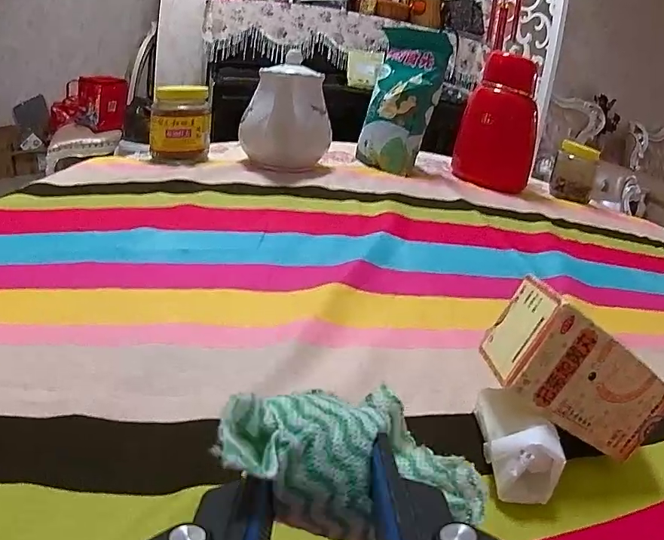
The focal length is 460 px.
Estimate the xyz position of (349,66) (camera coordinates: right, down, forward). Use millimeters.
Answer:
(91, -1057, 2246)

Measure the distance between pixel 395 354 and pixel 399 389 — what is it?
0.033 metres

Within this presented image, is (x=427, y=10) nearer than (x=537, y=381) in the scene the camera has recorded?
No

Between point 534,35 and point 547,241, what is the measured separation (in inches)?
83.89

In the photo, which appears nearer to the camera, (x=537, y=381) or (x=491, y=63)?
(x=537, y=381)

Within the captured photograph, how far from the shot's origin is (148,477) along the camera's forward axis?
6.79 inches

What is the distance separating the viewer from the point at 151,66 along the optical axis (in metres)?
2.327

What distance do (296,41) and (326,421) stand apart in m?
2.379

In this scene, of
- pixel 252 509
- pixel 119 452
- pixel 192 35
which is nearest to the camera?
pixel 252 509

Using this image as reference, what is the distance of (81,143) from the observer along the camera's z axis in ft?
7.217

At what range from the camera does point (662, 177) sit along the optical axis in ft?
11.978

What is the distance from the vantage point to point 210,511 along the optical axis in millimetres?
84

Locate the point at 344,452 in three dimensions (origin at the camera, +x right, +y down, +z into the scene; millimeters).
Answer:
(3, 44, 105)

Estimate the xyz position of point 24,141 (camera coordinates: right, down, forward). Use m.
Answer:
(-2.368, -1.093, 2.961)

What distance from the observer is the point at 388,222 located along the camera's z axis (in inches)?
19.23

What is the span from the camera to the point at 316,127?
0.601 m

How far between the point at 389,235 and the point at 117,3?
133.19 inches

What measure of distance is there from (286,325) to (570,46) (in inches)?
147.75

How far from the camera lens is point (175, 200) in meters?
0.476

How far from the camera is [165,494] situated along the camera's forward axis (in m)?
0.166

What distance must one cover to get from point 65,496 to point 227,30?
2298 mm

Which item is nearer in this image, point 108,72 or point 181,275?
point 181,275

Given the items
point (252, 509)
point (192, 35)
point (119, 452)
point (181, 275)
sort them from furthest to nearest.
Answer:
point (192, 35), point (181, 275), point (119, 452), point (252, 509)
